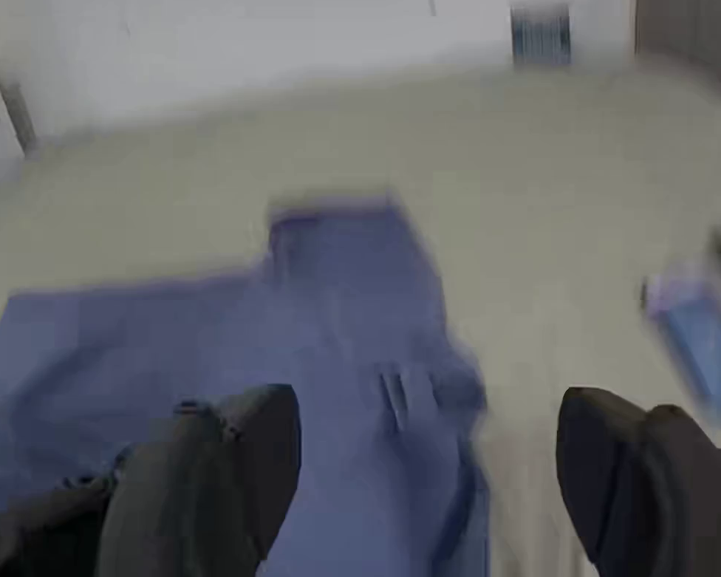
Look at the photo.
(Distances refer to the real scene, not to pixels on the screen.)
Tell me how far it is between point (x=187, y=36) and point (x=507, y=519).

My estimate is 1354 millimetres.

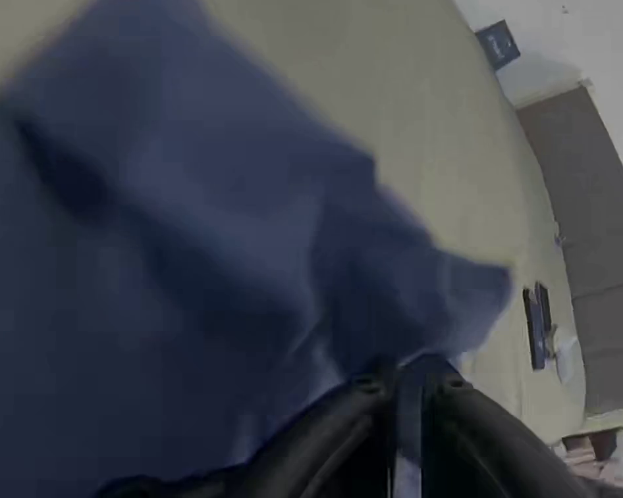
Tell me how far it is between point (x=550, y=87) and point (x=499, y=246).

My estimate is 1069 millimetres.

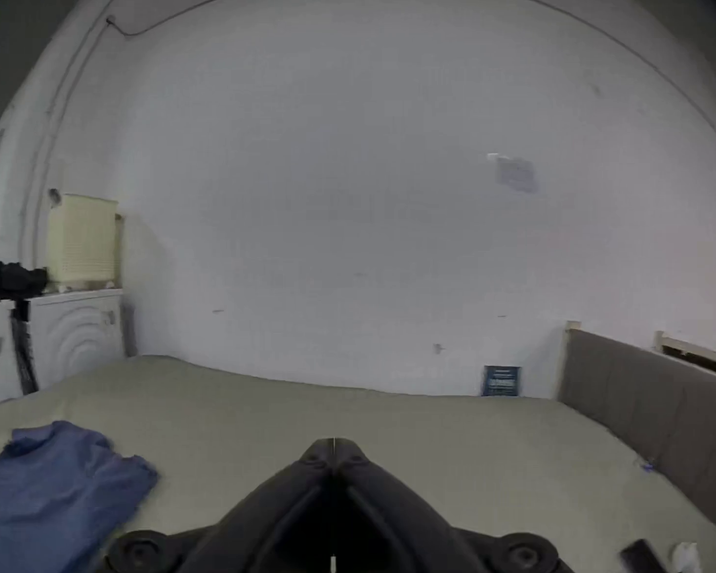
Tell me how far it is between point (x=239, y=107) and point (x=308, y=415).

My estimate is 1434 millimetres.

